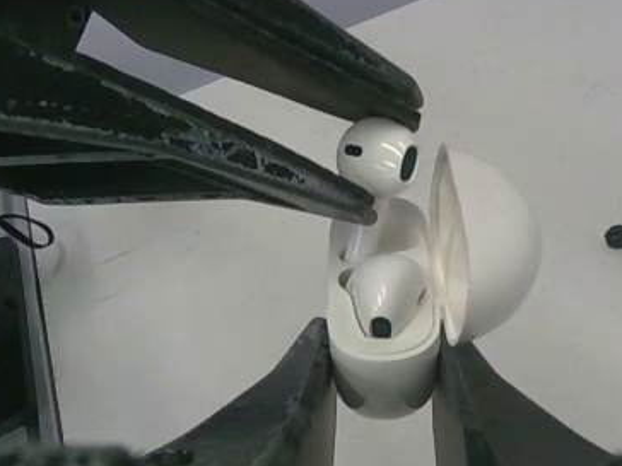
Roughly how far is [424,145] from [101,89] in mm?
462

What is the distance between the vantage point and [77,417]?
428 mm

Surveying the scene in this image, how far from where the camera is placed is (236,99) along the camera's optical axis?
0.667m

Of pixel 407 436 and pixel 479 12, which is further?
pixel 479 12

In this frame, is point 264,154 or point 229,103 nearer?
point 264,154

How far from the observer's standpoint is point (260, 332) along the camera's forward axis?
44.1 cm

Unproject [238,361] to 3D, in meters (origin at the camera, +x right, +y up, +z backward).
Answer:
(-0.045, -0.082, -0.428)

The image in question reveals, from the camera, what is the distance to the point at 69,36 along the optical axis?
0.151 m

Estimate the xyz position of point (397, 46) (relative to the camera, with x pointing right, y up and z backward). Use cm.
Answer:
(8.8, 18.8, -67.3)

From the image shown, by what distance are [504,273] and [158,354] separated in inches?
14.70

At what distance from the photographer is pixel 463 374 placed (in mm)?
106

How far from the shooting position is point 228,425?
0.089 meters

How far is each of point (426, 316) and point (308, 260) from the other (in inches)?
14.29

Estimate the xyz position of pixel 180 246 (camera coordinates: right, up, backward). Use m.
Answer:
(-0.098, -0.011, -0.525)

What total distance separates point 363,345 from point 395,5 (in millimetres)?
782

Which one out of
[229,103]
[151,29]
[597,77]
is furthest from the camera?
[229,103]

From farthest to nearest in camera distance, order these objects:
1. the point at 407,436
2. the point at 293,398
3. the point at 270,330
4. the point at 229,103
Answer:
the point at 229,103 > the point at 270,330 > the point at 407,436 > the point at 293,398

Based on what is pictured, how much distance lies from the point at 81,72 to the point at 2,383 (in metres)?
0.412

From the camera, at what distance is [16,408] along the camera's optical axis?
0.438 meters

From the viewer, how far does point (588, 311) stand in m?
0.385

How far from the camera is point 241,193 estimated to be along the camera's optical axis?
127 millimetres

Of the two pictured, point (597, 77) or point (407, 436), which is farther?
point (597, 77)

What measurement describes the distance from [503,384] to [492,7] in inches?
26.00
